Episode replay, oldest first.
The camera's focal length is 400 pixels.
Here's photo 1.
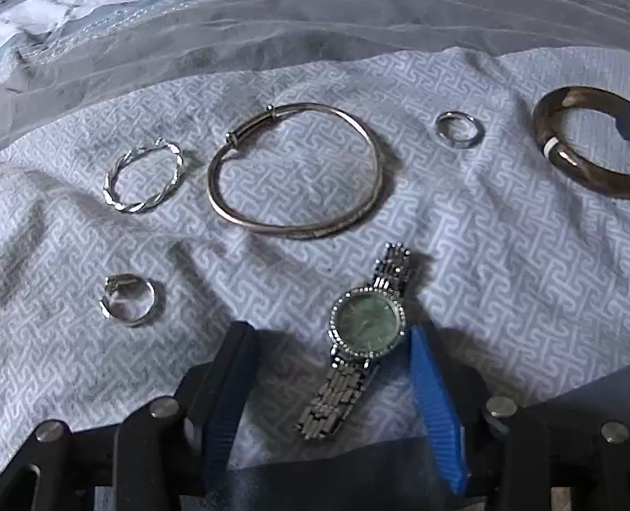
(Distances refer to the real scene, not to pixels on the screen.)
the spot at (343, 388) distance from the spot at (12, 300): 12.6 centimeters.
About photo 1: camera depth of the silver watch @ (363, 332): 11.4 centimeters.
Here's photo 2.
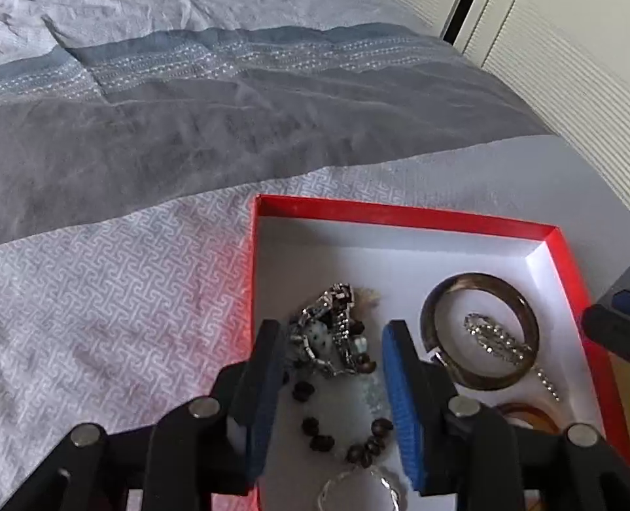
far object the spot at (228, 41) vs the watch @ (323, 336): The spot at (228, 41).
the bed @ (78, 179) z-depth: 22.2 centimeters.
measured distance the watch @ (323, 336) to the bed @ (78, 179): 18.0 centimeters.
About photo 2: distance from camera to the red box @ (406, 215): 21.9 centimeters.
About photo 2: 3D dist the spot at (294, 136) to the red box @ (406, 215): 11.5 centimeters.
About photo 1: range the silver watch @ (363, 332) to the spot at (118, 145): 13.9 centimeters.
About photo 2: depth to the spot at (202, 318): 19.3 centimeters.
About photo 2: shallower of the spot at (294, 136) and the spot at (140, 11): The spot at (294, 136).
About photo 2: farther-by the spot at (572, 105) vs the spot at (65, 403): 76.4 centimeters.
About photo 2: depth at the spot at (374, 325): 21.2 centimeters.
